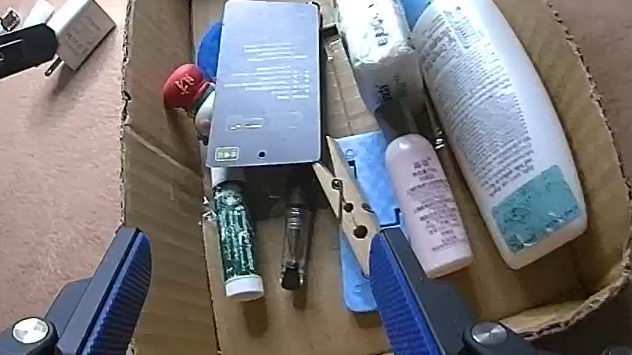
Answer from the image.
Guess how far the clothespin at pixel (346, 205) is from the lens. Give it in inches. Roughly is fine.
7
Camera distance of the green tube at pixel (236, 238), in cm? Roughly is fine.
20
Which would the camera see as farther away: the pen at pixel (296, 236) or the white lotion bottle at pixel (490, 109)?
pen
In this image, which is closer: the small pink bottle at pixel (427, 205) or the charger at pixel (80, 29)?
small pink bottle
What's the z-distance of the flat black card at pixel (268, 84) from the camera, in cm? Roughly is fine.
23
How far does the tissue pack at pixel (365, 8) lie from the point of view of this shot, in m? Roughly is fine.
0.19
